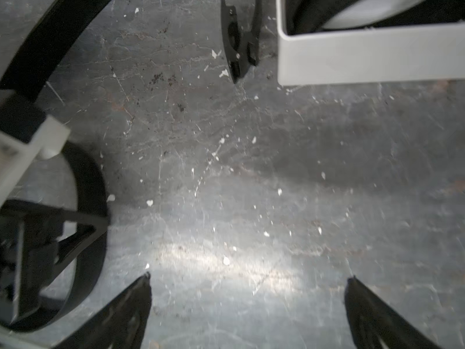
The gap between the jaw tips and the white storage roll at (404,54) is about 0.21 m.
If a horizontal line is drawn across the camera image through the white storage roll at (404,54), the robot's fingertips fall below it.
